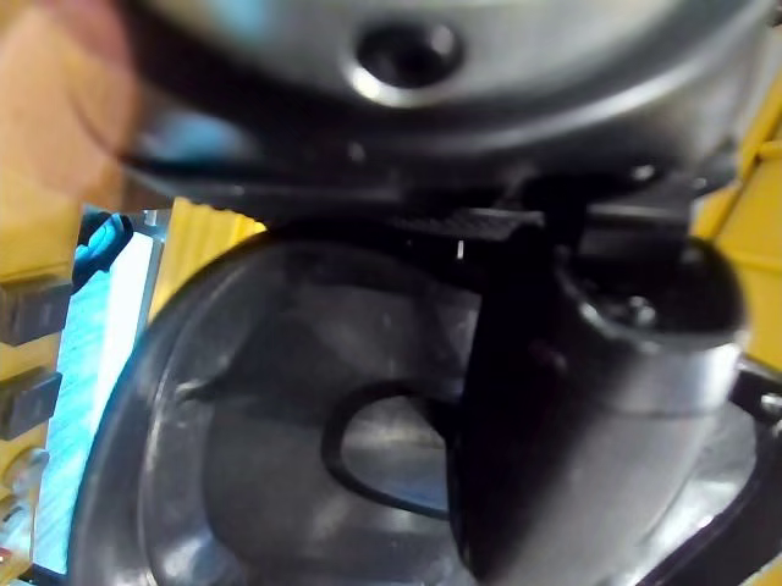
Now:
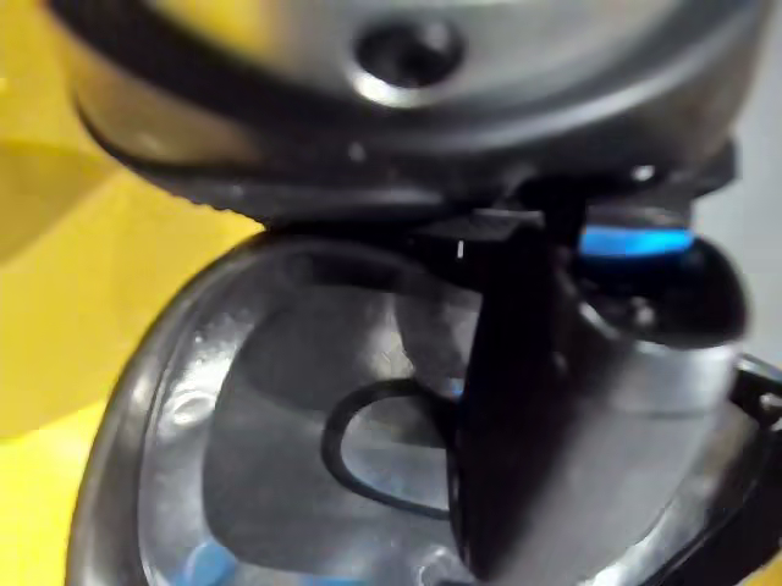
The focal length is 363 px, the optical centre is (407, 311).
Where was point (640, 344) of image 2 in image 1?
on the gripper
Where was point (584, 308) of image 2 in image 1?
on the gripper
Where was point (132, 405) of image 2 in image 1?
moved
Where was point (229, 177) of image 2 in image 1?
on the gripper
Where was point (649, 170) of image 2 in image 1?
on the gripper
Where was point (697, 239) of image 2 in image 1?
on the gripper
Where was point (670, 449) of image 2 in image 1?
on the gripper
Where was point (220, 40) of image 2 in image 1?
on the gripper
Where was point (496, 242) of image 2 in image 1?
on the gripper
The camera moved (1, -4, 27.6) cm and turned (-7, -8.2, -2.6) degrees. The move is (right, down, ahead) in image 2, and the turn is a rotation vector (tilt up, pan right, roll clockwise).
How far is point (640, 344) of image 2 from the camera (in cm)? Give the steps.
Same point in image 1: it moves with the camera, so can't triangulate
Estimated depth ≈ 3.9 cm
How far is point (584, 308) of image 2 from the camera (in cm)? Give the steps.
Same point in image 1: it moves with the camera, so can't triangulate
Estimated depth ≈ 4.3 cm
